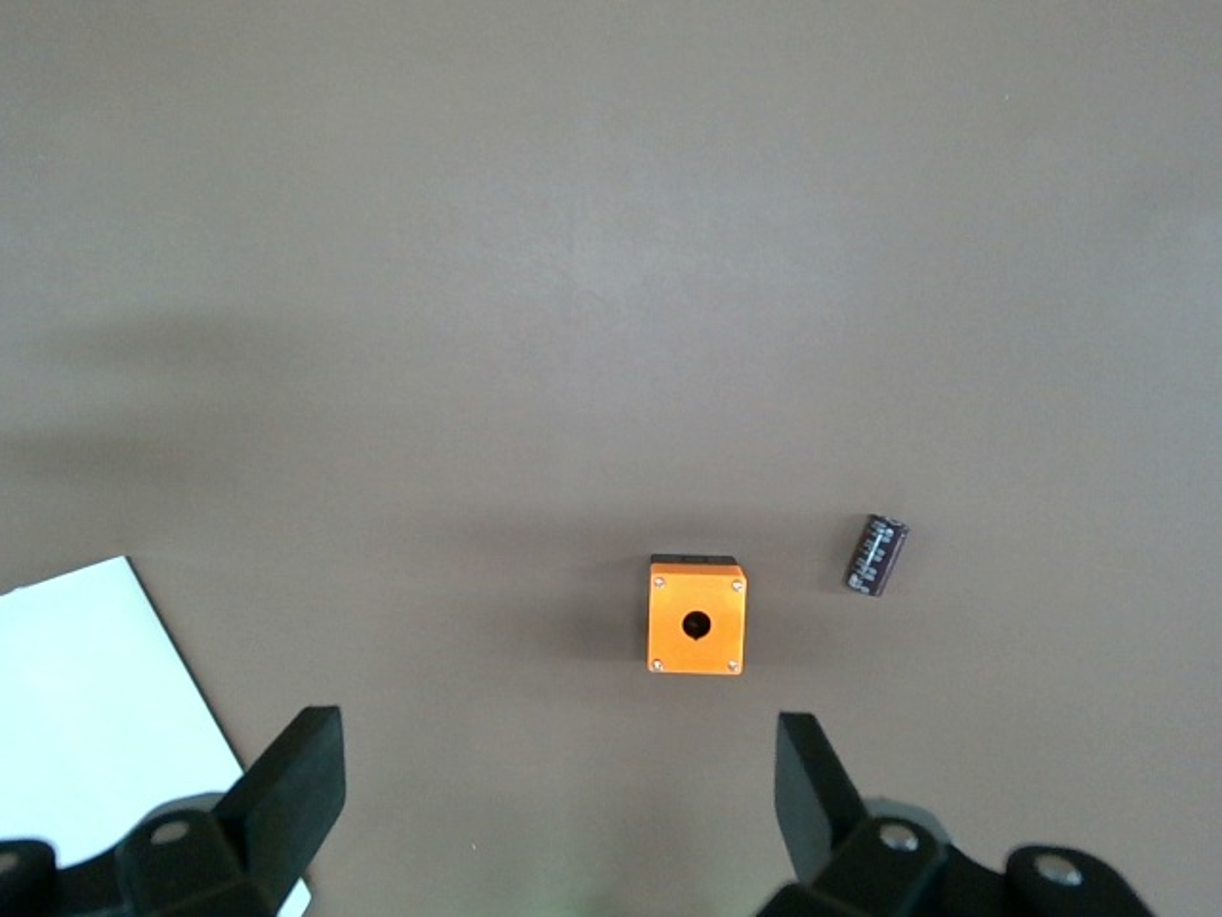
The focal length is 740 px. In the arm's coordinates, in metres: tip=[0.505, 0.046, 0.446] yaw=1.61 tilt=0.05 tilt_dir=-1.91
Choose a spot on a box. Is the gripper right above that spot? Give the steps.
Box: at (695, 616)
Going straight down, the gripper lands at: (623, 480)
Offset right in the image: about 0.055 m
Offset up in the image: about -0.098 m
Image right, in the arm's axes = (cos(yaw), sin(yaw)) = (cos(1.61), sin(1.61)) = (-0.039, 0.999)
Image up, in the arm's axes = (-sin(yaw), cos(yaw)) = (-0.999, -0.039)
Move = offset right * image right + offset up * image up = 0.055 * (-0.039, 0.999) + (-0.098) * (-0.999, -0.039) = (0.096, 0.059) m
New position = tip + move = (0.505, 0.046) + (0.096, 0.059) = (0.601, 0.105) m
Length of the move = sqrt(0.096^2 + 0.059^2) = 0.113 m
Lined up (within 0.02 m)? 0.113 >= 0.02, so no
